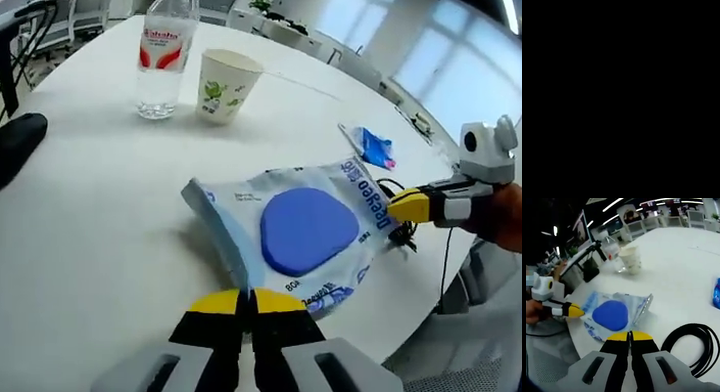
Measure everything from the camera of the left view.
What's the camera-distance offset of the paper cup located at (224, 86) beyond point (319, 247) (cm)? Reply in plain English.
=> Close to 4.7 centimeters.
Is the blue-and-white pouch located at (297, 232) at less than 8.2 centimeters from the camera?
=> No
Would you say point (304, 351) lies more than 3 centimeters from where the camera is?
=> Yes
